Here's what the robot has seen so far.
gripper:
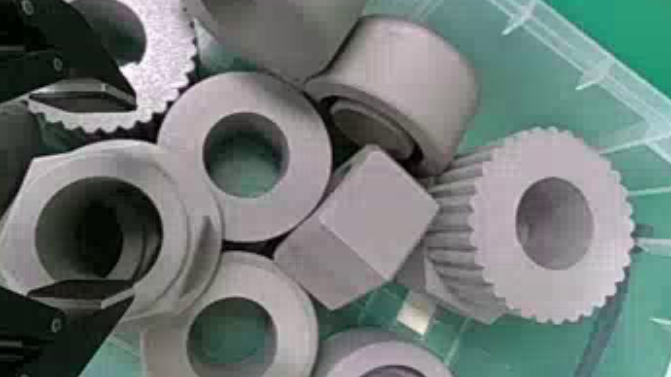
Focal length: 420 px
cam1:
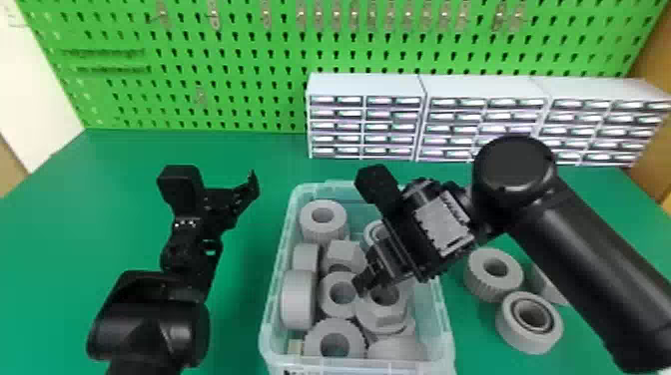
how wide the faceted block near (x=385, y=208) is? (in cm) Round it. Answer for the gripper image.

5

